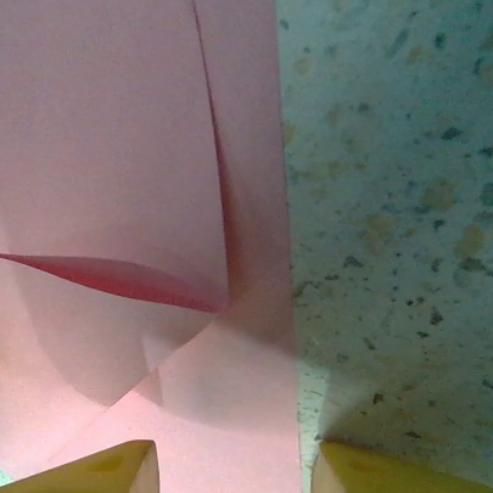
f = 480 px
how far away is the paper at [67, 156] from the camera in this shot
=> 7.6 cm
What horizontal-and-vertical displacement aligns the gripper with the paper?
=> 2.7 cm to the left, 5.8 cm up
